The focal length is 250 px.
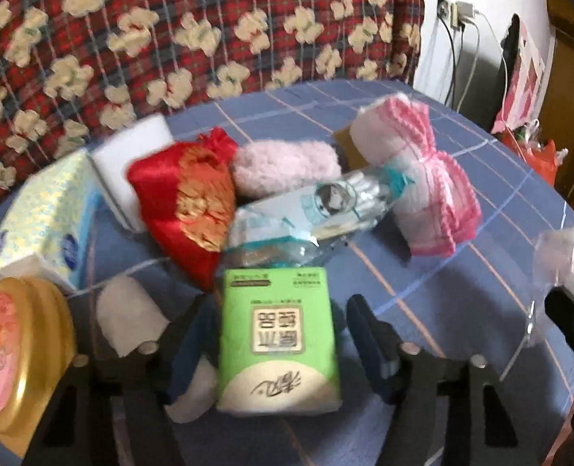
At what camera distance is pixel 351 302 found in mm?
110

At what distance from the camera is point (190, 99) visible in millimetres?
344

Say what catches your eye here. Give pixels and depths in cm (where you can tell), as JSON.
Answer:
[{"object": "green tissue pack", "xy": [278, 335], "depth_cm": 9.7}, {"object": "blue tissue box", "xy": [45, 217]}, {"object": "red satin pouch", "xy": [188, 202], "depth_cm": 11.2}, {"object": "cotton swab pack", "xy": [319, 209], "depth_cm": 13.1}, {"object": "white block", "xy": [118, 155], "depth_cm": 11.0}, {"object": "gold tin", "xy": [13, 360]}]

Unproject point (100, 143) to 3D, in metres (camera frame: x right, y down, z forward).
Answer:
(-0.278, -0.136, 0.279)

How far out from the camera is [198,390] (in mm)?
84

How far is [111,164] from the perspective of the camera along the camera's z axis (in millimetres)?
108

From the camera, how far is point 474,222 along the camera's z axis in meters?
0.12

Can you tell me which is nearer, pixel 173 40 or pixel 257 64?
pixel 173 40

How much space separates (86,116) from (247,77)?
0.897 feet

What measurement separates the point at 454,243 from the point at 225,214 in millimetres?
135

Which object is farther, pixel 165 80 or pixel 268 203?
pixel 165 80

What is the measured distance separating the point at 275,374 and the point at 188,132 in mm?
295

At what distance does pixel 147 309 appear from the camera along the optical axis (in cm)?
10.2

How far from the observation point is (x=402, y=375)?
0.07m

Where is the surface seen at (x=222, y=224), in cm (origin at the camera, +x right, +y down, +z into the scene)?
(-3.5, -0.4, 13.3)

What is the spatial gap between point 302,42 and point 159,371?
49.1cm

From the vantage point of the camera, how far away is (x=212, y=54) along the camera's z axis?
30.5 cm

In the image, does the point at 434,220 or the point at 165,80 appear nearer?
the point at 434,220
